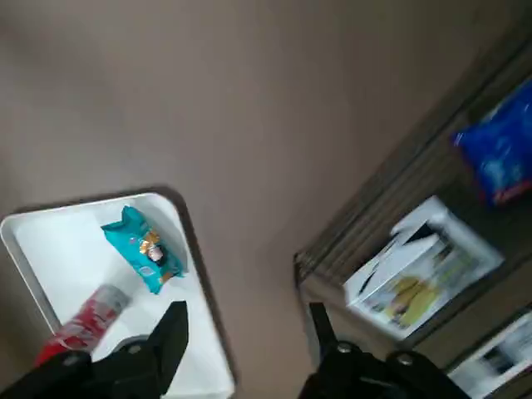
What is the separation between the fingertips and the tray at (63, 257)? No need to be exact. approx 0.43 meters
